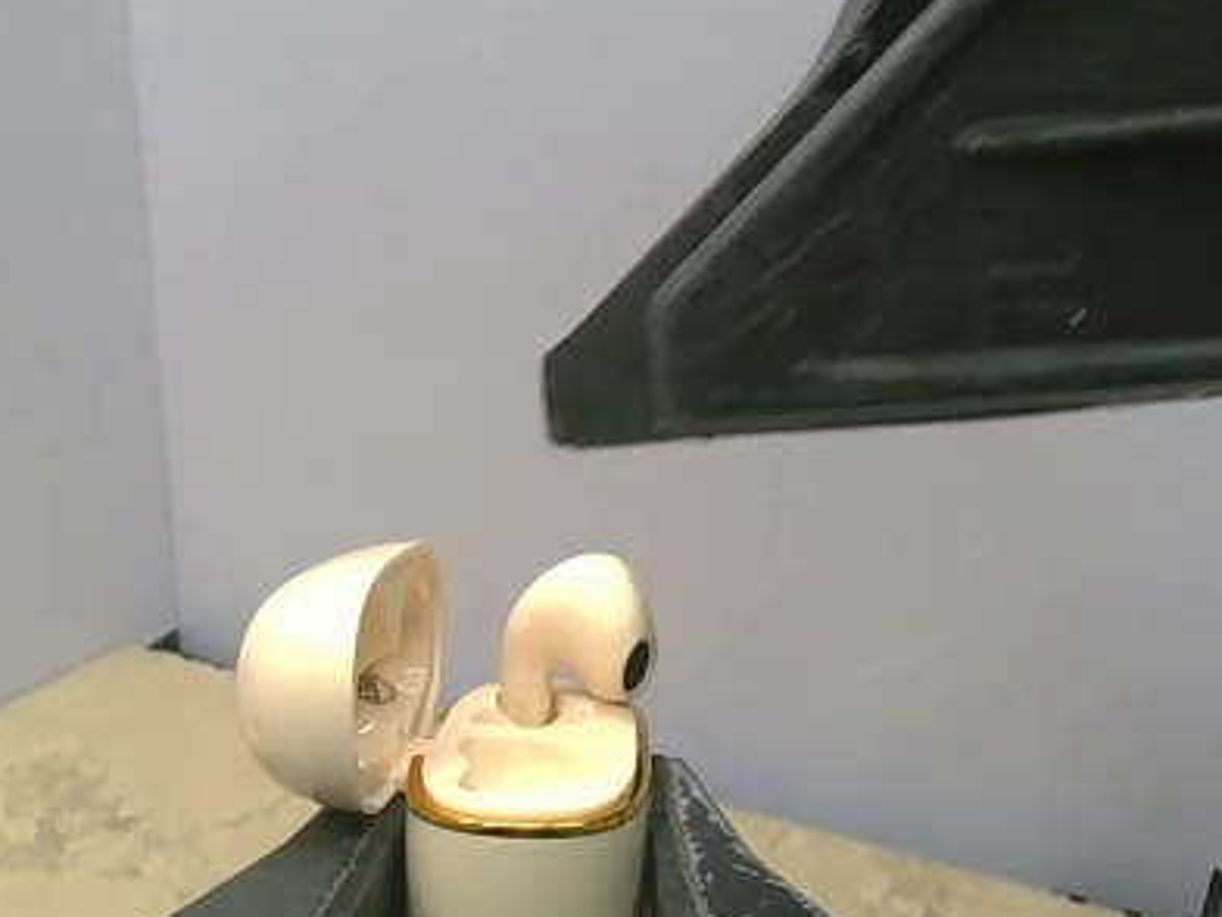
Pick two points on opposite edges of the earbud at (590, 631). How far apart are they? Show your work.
Actual size ~ 1.7 cm
Edge pixels: (504, 658), (650, 613)
Apparent size = sqrt((650 - 504)**2 + (658 - 613)**2) = 153 px
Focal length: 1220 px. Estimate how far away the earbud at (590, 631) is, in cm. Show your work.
Depth = focal length * actual size / apparent size = 1220 * 1.7 / 153 = 13.6 cm
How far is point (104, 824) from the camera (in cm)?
67.3
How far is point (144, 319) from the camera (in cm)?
84.3
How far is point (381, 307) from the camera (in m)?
0.774
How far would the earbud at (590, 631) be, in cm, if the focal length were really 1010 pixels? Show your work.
Depth = focal length * actual size / apparent size = 1010 * 1.7 / 153 = 11.2 cm
